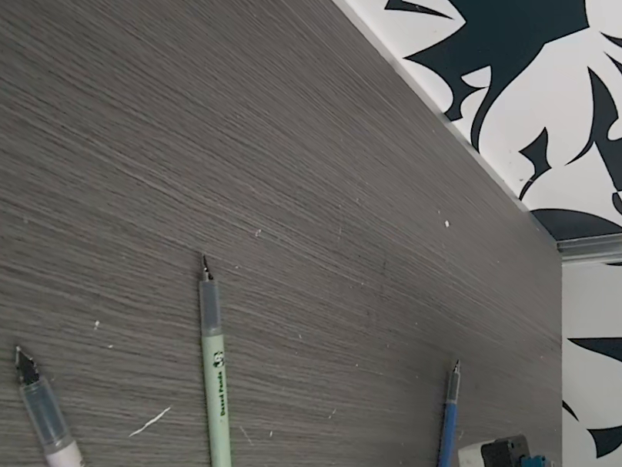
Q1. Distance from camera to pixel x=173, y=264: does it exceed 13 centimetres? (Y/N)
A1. Y

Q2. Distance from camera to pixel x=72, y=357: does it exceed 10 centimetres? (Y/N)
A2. Y

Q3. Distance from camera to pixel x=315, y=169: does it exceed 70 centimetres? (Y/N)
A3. N

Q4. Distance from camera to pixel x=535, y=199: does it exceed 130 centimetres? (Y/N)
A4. N

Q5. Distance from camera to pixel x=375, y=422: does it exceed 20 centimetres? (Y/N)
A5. Y

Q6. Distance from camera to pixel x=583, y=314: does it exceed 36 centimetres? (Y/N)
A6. Y

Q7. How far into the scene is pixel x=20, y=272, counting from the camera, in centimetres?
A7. roughly 26.8 centimetres

